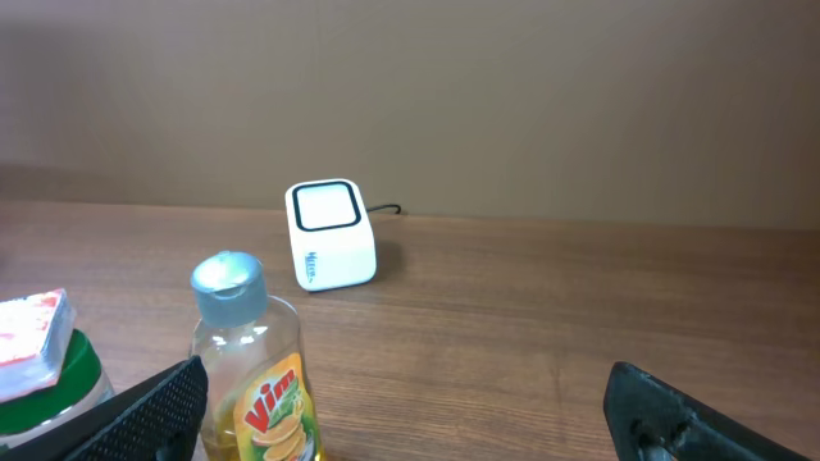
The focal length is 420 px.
- Does the white barcode scanner @ [328, 223] fit in 50 mm of space side to side? Answer yes or no.
- No
- Tell me the distance between the camera and the white barcode scanner @ [328, 223].
- 464 mm
